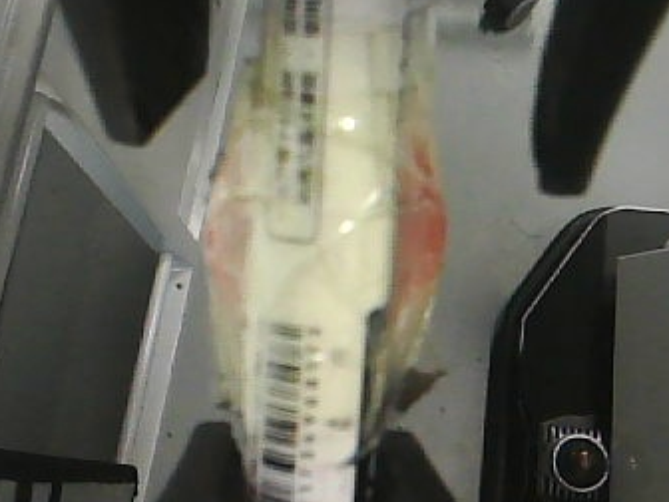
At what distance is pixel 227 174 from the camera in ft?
0.333

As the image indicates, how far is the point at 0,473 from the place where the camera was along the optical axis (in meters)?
0.388

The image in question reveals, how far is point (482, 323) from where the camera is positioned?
1.078m

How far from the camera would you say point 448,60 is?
45.63 inches

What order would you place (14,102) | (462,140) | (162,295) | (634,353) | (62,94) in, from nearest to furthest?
(14,102) < (62,94) < (162,295) < (634,353) < (462,140)

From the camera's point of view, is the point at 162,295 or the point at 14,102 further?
the point at 162,295

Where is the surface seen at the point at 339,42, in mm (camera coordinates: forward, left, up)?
(91, 0, 19)

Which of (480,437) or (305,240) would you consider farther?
(480,437)

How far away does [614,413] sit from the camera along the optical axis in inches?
34.11

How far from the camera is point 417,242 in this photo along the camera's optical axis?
0.104 meters

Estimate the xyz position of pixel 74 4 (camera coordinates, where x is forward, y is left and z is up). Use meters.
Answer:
(0.090, 0.024, 0.023)

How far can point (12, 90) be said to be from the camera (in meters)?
0.265

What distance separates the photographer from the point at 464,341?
3.519ft

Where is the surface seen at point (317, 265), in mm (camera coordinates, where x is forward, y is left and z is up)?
(97, 2, -1)

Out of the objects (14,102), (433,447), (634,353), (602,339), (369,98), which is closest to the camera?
(369,98)

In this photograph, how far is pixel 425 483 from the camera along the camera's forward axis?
98 mm

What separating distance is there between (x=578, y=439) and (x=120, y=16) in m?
0.824

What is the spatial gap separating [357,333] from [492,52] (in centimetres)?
110.3

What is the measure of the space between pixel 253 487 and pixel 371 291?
24mm

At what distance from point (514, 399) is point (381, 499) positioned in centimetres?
88.9

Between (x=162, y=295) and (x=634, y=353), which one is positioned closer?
(x=162, y=295)

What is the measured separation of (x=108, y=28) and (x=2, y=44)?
0.624ft
